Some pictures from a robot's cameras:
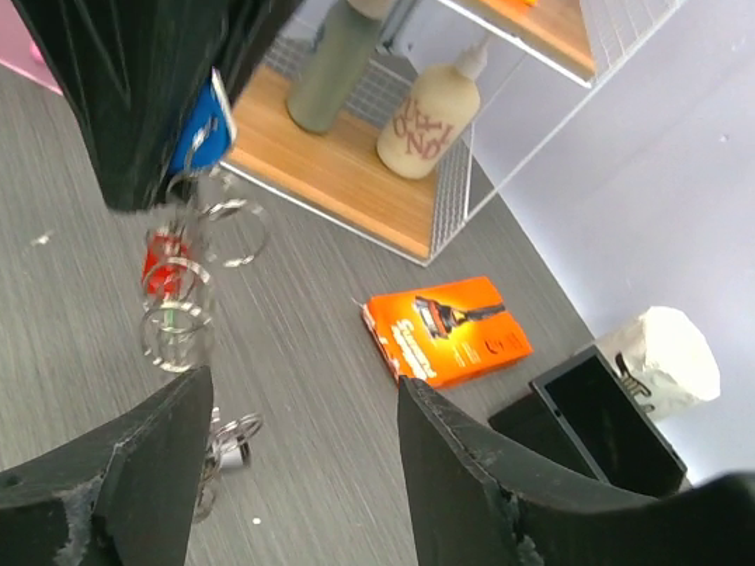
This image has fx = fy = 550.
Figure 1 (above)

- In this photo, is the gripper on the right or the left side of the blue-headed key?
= right
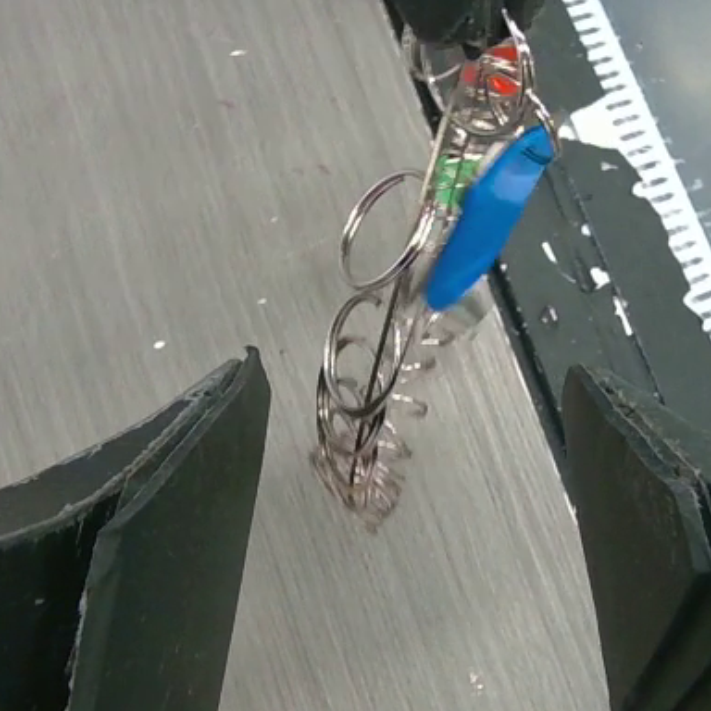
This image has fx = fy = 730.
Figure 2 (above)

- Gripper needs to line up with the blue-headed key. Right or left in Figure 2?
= right
